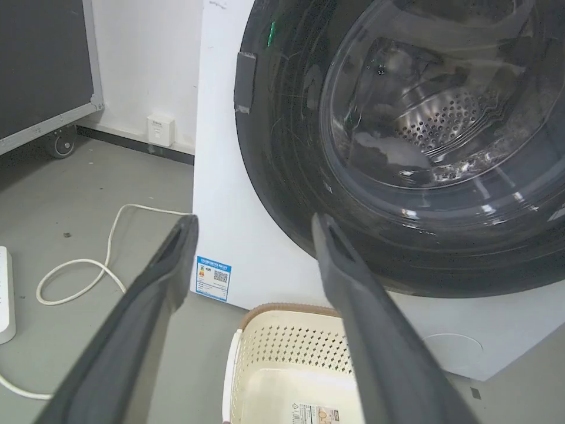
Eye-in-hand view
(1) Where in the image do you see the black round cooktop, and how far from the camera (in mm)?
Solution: No black round cooktop in view.
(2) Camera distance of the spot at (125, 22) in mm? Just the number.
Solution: 843
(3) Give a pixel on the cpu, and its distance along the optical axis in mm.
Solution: Can't see any cpu.
